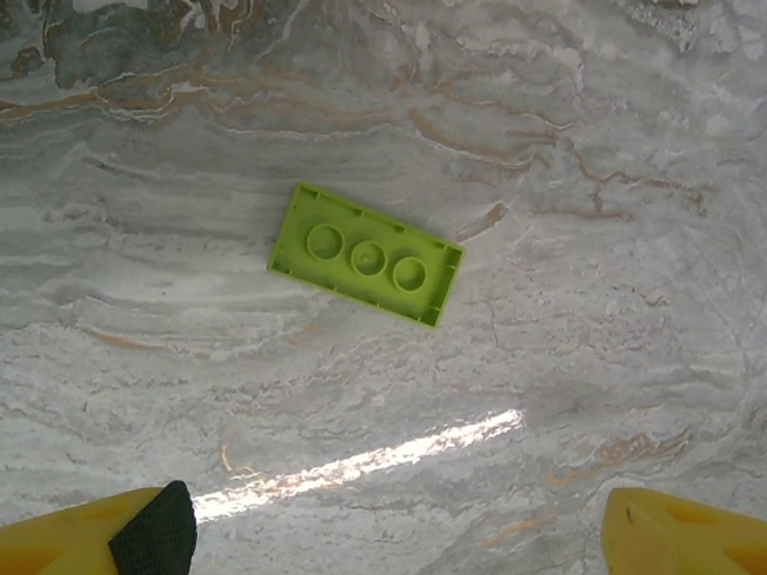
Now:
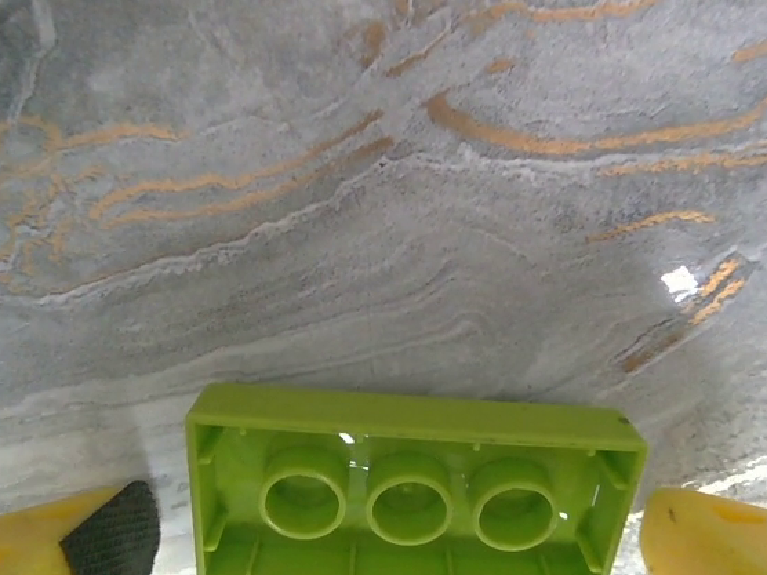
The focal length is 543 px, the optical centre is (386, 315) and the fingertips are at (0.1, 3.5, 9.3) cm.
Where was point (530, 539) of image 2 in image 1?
[414, 289]
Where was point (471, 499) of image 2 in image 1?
[393, 264]
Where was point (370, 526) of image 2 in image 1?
[352, 260]
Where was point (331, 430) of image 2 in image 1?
[350, 208]
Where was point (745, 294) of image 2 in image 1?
[503, 221]
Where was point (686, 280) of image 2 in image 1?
[484, 208]
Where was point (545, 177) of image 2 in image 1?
[442, 151]
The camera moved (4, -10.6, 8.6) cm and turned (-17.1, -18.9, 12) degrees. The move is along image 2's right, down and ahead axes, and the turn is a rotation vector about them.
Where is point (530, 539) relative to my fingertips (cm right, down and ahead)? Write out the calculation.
Same point in image 1: (414, 289)
Lens distortion: small
Corrected for the turn = (414, 289) rotated by (17.1, 18.9, -12) degrees = (586, 83)
Disparity in y = 83 − 539 = -456 px
Pixels from centre = 83 − 315 = -232 px
Depth = (focal length × move down − pixels from centre × move ahead) ÷ disparity = (543 × (-10.6) − (-232) × 8.6) ÷ (-456) = (-5755.8 − (-1995.2)) ÷ (-456) = -3760.6 ÷ (-456) = 8.2 cm
Right of the camera = (x − centre x) × depth ÷ focal length = (530 − 386) × 8.2 ÷ 543 = 2.2 cm
Down from the camera = (y − centre y) × depth ÷ focal length = (539 − 315) × 8.2 ÷ 543 = 3.4 cm
From the fingertips = (right, down, depth) − fingertips = (2.2, 3.4, 8.2) − (0.1, 3.5, 9.3) = (2.1, -0.1, -1.1) cm
Would the fingertips close on that exact spot? maybe
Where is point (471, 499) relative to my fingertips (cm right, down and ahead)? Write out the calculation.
Same point in image 1: (393, 264)
Lens distortion: small
Corrected for the turn = (393, 264) rotated by (17.1, 18.9, -12) degrees = (556, 60)
Disparity in y = 60 − 499 = -439 px
Pixels from centre = 60 − 315 = -255 px
Depth = (focal length × move down − pixels from centre × move ahead) ÷ disparity = (543 × (-10.6) − (-255) × 8.6) ÷ (-439) = (-5755.8 − (-2193)) ÷ (-439) = -3562.8 ÷ (-439) = 8.1 cm
Right of the camera = (x − centre x) × depth ÷ focal length = (471 − 386) × 8.1 ÷ 543 = 1.3 cm
Down from the camera = (y − centre y) × depth ÷ focal length = (499 − 315) × 8.1 ÷ 543 = 2.7 cm
From the fingertips = (right, down, depth) − fingertips = (1.3, 2.7, 8.1) − (0.1, 3.5, 9.3) = (1.2, -0.8, -1.2) cm
Would the fingertips close on that exact spot? maybe
